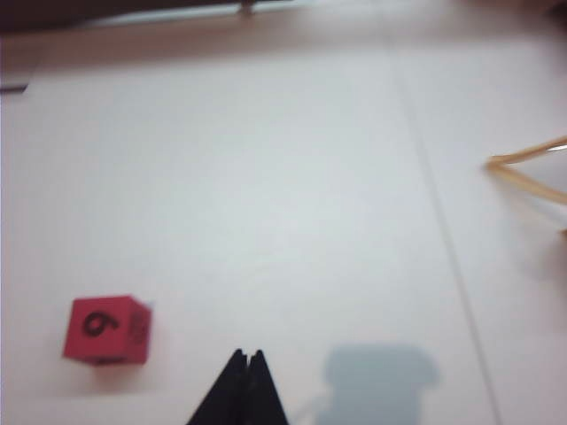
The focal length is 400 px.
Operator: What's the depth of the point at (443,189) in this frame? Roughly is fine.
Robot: 444 millimeters
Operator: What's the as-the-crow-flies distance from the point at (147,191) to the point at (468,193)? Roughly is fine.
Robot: 361 millimeters
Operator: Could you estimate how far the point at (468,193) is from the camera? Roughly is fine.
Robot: 439 millimeters
